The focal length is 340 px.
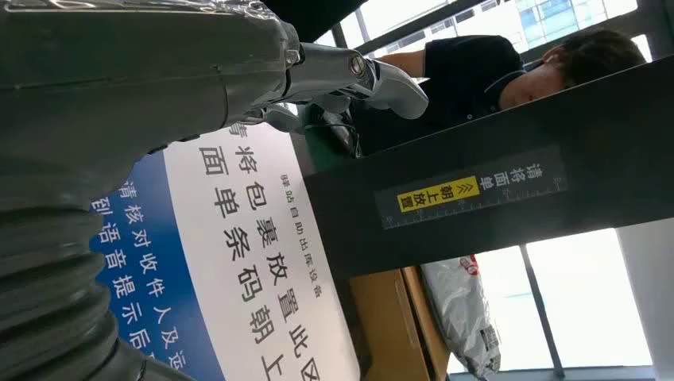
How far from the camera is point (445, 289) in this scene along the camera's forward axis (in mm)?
503

